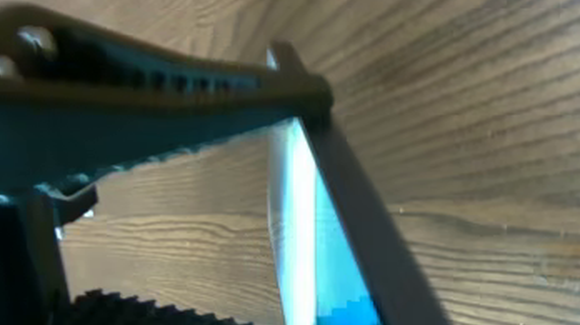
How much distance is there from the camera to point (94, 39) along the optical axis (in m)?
0.127

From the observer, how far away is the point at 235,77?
0.118 m

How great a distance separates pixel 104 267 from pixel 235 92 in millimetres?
560

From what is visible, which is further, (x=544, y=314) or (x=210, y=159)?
(x=210, y=159)

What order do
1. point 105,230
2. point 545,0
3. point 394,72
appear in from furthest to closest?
point 105,230
point 394,72
point 545,0

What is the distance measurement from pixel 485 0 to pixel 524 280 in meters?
0.112

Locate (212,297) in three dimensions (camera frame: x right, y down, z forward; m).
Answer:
(-0.060, 0.106, 0.426)

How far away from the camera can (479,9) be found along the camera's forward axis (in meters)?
0.209

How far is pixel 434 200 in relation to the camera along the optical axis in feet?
0.789

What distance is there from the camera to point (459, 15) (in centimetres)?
21.6

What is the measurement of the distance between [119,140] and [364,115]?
17.8cm

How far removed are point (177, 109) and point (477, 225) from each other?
161 mm

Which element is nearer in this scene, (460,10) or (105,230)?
(460,10)

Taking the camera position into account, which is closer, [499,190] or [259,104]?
[259,104]

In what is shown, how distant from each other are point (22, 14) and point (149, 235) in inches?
15.57

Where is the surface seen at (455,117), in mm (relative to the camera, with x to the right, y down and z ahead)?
(70, -19, 225)

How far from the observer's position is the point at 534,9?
192 mm

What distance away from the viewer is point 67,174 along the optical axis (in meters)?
0.104

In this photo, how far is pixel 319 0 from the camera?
0.278m

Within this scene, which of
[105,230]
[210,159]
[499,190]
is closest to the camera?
[499,190]

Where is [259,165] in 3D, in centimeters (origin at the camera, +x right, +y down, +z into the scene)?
(-1.8, 0.2, 34.4)

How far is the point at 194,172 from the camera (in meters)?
0.414

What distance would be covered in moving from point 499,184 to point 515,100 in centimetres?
3.4
